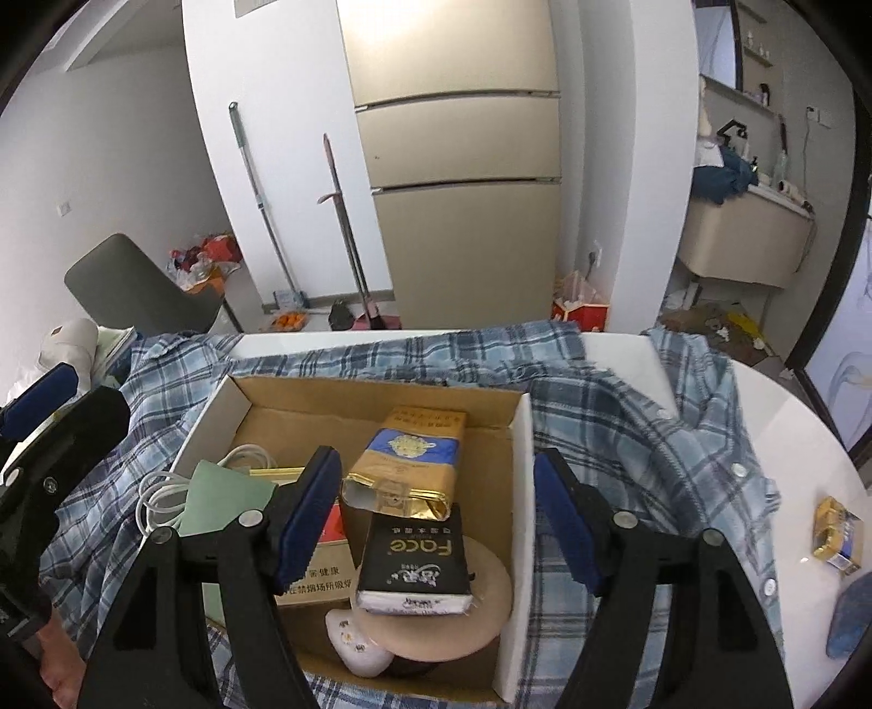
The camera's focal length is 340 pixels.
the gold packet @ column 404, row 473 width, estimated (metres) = 0.053
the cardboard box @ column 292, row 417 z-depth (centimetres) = 25.8
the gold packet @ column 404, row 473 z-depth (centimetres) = 16.9
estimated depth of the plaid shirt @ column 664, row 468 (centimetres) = 15.9
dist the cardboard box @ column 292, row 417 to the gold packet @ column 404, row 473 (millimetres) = 136
